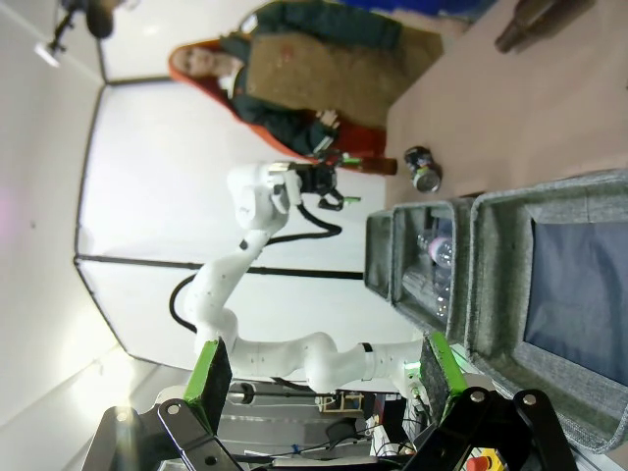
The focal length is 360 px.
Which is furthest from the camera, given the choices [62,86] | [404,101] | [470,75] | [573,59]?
[62,86]

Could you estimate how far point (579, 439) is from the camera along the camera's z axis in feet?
0.679

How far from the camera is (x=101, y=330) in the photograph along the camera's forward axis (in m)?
2.097

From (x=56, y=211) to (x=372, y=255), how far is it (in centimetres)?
184.0

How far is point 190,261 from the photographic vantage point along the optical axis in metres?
1.564

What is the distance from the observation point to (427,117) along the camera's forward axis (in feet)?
2.707

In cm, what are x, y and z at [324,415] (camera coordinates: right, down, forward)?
(10.7, 192.8, 367.0)

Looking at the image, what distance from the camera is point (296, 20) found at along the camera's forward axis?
103.2 centimetres

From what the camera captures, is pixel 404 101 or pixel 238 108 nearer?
pixel 404 101

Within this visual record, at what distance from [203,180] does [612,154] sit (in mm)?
1493

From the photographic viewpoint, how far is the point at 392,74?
3.849 feet

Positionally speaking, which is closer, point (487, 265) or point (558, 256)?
point (558, 256)

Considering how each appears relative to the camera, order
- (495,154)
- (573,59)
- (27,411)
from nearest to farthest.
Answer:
(573,59)
(495,154)
(27,411)

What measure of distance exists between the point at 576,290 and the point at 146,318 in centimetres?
184.9

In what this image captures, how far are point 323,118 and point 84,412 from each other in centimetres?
219.4

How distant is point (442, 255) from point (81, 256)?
1.608 metres

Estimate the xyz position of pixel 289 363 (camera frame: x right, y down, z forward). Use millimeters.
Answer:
(-70, 342, 970)

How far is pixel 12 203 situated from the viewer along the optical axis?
1.361 meters

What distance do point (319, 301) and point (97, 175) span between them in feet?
4.050

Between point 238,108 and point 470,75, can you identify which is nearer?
point 470,75

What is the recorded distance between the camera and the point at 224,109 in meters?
1.474

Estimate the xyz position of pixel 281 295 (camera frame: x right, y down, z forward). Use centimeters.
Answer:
(-15.2, 24.2, 160.7)

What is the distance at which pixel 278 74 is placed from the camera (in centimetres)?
114.6
